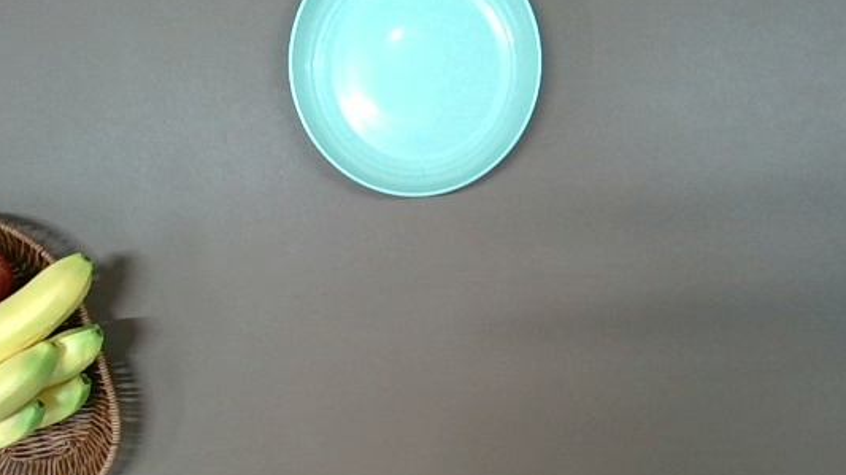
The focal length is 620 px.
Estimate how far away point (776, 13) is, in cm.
49.2
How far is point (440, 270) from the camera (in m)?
0.547
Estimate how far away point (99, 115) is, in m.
0.518
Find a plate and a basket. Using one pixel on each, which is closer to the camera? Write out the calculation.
Plate: pixel (415, 38), depth ≈ 49.5 cm
Basket: pixel (56, 464), depth ≈ 58.9 cm
Depths: 49.5 < 58.9
Closer to the camera: plate
